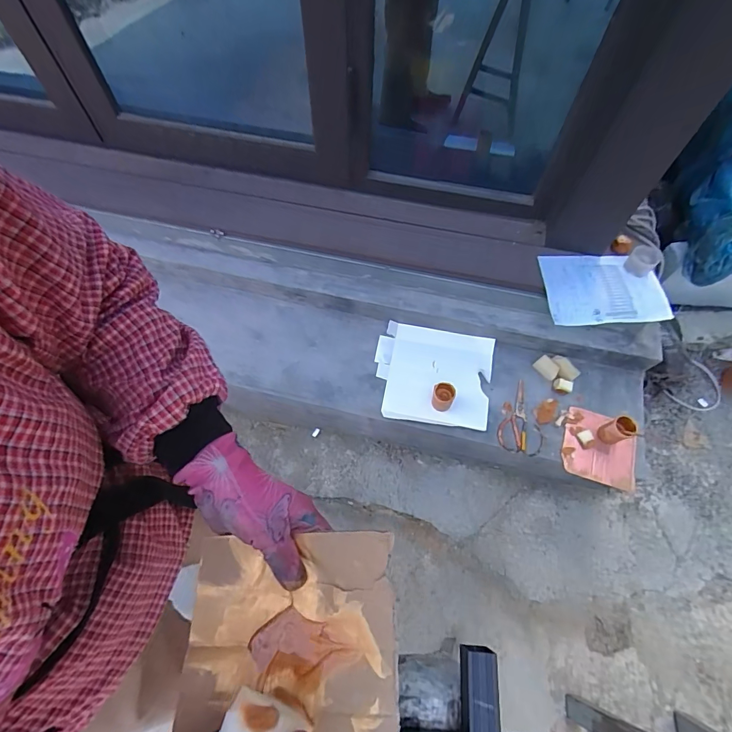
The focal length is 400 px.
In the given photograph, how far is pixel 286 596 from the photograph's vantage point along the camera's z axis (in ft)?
1.034

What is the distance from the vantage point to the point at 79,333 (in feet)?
0.932

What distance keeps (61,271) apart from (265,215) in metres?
0.967

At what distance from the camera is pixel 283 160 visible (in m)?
1.117

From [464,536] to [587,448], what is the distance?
0.405 m

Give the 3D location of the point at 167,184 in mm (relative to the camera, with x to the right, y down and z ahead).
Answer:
(-563, -514, 1148)

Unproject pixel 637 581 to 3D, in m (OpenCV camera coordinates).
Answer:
(0.728, 0.576, 1.084)

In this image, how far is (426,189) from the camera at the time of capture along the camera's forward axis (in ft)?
3.666

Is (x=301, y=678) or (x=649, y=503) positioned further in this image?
(x=649, y=503)

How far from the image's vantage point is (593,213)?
3.398 ft

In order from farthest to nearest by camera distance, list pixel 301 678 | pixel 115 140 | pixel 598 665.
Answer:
pixel 115 140 → pixel 598 665 → pixel 301 678

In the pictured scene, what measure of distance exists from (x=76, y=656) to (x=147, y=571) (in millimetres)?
71

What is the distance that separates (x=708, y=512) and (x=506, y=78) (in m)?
1.868

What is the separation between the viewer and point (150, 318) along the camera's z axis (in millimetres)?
323

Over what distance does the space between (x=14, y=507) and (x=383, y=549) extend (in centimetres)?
22.6

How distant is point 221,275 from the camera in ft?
3.812

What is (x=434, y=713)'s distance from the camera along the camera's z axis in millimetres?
420

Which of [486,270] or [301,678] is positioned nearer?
[301,678]

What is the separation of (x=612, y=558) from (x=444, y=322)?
2.586 feet

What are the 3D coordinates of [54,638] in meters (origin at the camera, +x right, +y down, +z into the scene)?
(-0.218, 0.191, 0.283)

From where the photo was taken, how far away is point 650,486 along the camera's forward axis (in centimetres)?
116.1

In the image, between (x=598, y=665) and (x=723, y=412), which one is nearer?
(x=598, y=665)

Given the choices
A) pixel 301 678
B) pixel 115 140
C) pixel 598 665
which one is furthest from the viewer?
pixel 115 140
